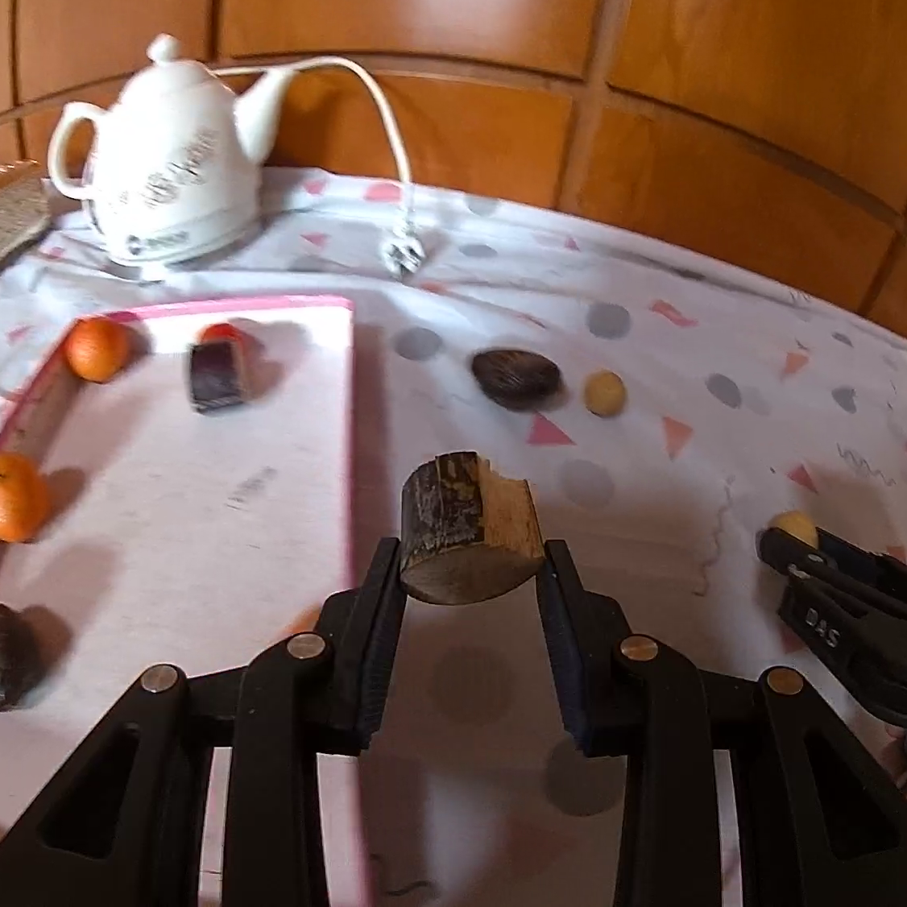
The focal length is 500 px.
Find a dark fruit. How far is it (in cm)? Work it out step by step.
Position in the image: (511, 378)
Edges: (476, 379), (561, 379)
Size in pixels = 561 - 476 = 85 px
Physical size ≈ 4.4 cm
Depth = focal length * physical size / size in pixels = 500 * 4.4 / 85 = 25.9 cm
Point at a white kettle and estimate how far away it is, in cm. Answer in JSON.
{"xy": [180, 148], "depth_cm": 27.5}
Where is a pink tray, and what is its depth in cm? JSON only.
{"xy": [198, 537], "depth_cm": 17.8}
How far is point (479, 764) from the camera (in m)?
0.135
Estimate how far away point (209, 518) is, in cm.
18.6
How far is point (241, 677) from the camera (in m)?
0.071
